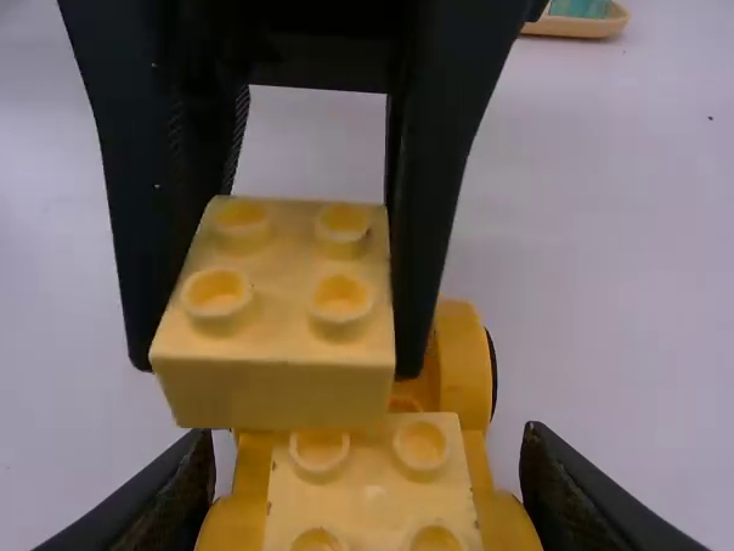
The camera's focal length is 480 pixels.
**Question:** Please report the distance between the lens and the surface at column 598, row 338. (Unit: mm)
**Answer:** about 147 millimetres

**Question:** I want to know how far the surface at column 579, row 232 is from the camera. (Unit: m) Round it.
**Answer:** about 0.19 metres

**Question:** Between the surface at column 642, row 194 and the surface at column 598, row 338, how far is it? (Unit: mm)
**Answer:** about 96 millimetres

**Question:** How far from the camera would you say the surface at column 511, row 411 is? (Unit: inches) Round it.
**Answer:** about 5 inches

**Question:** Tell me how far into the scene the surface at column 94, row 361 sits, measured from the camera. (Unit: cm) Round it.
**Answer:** about 13 centimetres

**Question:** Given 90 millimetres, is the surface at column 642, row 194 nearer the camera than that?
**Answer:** no

